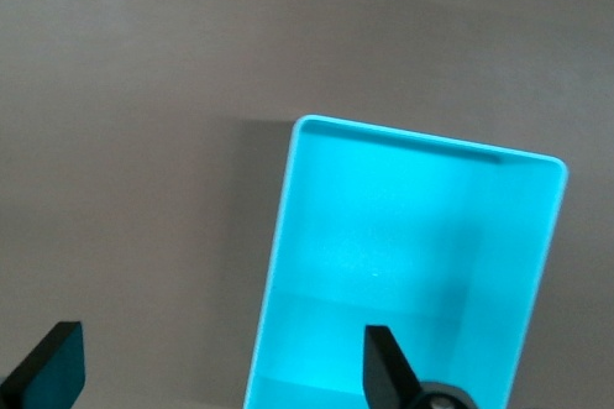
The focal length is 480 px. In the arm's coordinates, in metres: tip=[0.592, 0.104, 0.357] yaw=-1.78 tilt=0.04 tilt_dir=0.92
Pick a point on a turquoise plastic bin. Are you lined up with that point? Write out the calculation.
Turquoise plastic bin: at (418, 234)
Where the gripper would land: (257, 183)
Gap right in the picture ~ 0.175 m
Gap up in the picture ~ -0.058 m
Picture right, in the arm's axes = (cos(yaw), sin(yaw)) = (cos(-1.78), sin(-1.78)) = (-0.208, -0.978)
Picture up, in the arm's axes = (-sin(yaw), cos(yaw)) = (0.978, -0.208)
Move = gap right * picture right + gap up * picture up = 0.175 * (-0.208, -0.978) + (-0.058) * (0.978, -0.208) = (-0.093, -0.159) m
Target = tip + move = (0.592, 0.104) + (-0.093, -0.159) = (0.499, -0.055) m
Distance to move = sqrt((-0.093)**2 + (-0.159)**2) = 0.184 m
Lined up (within 0.02 m)? 0.184 >= 0.02, so no
